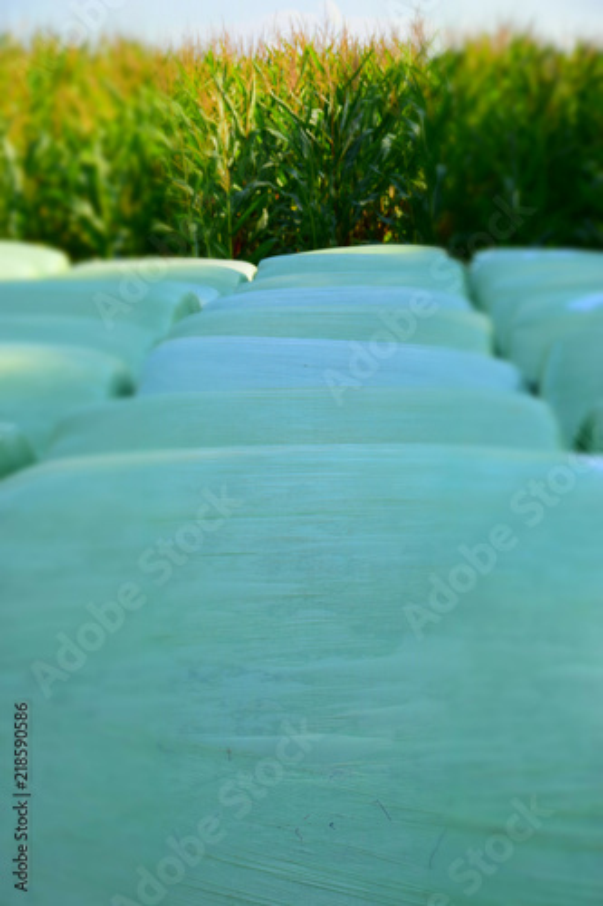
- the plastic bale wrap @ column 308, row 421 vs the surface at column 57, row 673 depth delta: 72 centimeters.
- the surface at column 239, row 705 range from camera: 235 centimeters.
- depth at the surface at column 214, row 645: 240 centimeters.
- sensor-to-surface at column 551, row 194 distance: 411 centimeters.
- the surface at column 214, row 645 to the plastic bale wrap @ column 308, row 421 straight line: 86 centimeters.
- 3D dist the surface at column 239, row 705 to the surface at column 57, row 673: 34 centimeters.
